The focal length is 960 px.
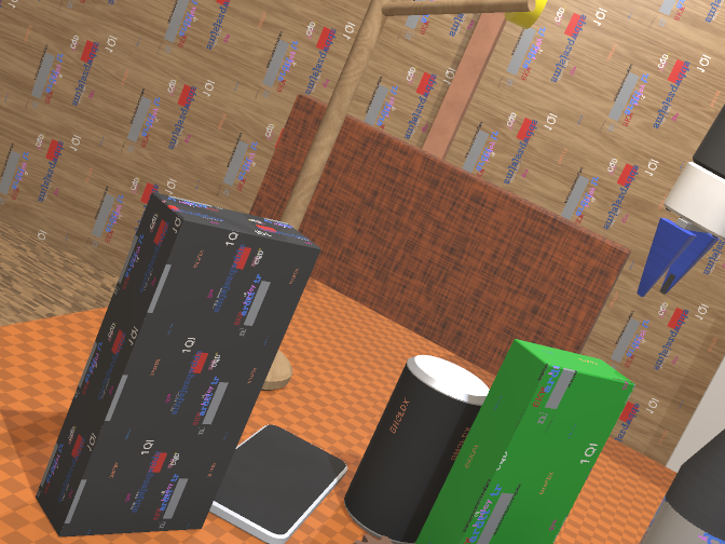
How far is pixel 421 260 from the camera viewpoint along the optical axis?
1.971 metres

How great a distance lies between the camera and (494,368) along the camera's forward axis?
6.343ft

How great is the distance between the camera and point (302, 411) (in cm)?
82.9

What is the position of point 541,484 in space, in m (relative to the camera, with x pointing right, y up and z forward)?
(0.118, -0.140, 0.630)

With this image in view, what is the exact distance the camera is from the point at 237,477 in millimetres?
656

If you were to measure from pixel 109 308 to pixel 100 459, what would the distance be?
0.081 m

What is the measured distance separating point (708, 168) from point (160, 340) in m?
0.475

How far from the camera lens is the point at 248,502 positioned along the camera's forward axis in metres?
0.631

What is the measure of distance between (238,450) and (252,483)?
4.2 centimetres

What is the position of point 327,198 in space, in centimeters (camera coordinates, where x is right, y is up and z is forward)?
(-7.4, 15.6, 203.4)

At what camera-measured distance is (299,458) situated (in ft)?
2.370

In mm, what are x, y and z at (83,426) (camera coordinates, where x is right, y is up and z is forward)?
(-151, -84, 529)

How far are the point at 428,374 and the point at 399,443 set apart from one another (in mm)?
52

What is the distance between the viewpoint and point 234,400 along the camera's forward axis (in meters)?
0.563

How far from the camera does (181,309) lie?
1.679 feet

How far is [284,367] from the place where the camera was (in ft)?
2.852
